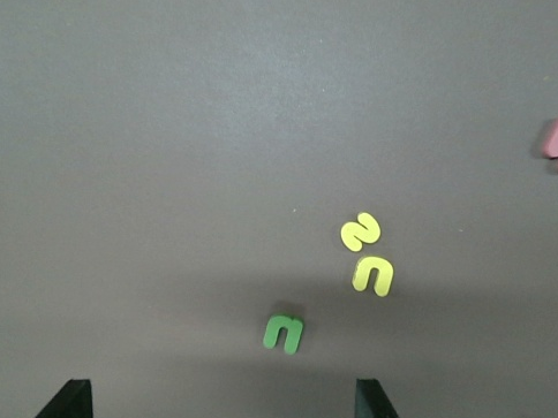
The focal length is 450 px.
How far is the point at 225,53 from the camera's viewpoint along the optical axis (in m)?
0.29

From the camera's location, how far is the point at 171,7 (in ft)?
0.96

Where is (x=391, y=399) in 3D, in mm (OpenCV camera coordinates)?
(75, 128, 302)

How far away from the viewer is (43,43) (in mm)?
298

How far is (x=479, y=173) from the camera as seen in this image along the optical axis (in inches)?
11.38

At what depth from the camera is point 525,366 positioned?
0.30 metres

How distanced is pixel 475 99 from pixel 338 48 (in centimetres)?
9.1

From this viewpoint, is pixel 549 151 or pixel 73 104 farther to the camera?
pixel 73 104

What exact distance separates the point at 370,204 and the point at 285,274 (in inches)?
2.86

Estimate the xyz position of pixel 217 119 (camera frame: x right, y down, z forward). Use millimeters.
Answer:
(-41, -59, 295)

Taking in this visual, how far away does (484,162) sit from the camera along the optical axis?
11.35 inches

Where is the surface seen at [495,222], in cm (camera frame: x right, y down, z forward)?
(13.7, 0.9, 29.1)

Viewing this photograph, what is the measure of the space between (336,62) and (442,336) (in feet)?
0.63

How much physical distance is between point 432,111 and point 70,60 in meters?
0.24

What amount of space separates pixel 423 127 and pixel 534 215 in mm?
89

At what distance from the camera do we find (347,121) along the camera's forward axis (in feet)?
0.95

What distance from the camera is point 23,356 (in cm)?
31.5

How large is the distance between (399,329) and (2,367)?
0.948 ft

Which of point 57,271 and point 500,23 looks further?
point 57,271

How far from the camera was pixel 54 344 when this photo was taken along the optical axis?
0.31 metres
